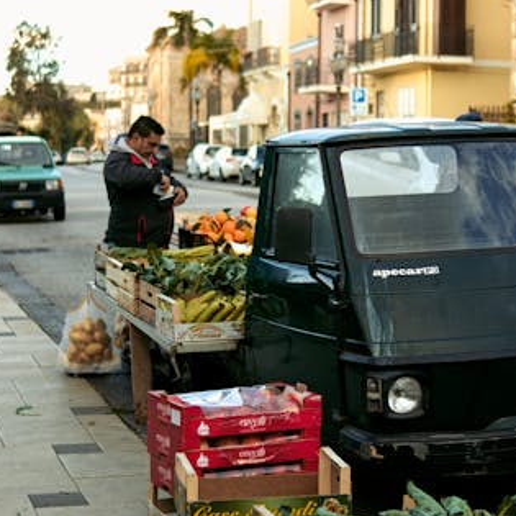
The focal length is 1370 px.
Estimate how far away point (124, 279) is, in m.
9.12
